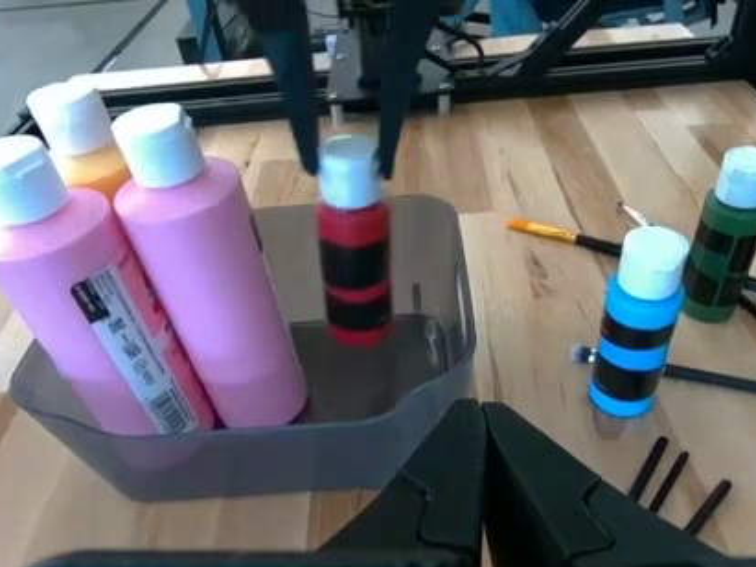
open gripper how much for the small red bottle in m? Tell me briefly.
0.030 m
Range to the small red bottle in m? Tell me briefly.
That's 0.249 m.
